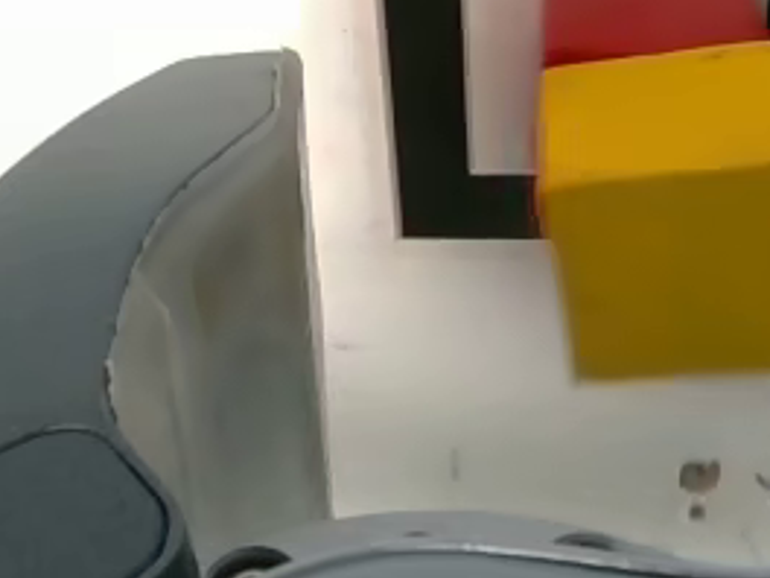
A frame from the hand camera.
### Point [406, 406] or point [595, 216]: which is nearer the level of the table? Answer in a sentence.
It's point [406, 406].

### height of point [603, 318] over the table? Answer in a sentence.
Its height is 75 millimeters.

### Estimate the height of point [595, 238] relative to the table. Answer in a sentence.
It's 75 millimeters up.

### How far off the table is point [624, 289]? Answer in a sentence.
It's 75 millimeters up.

